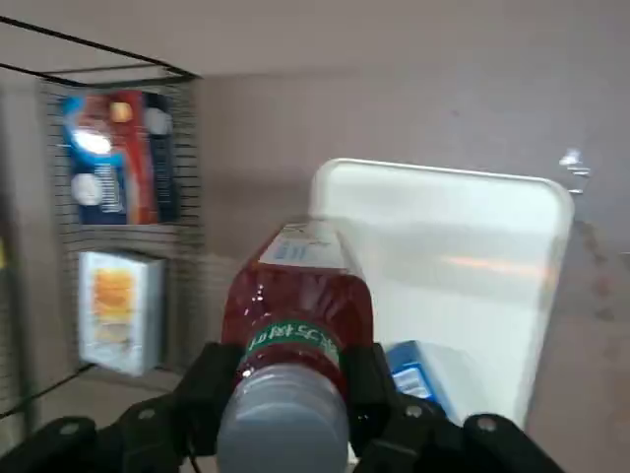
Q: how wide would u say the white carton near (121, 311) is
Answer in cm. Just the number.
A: 11.5
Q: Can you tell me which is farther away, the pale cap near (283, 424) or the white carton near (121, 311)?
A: white carton
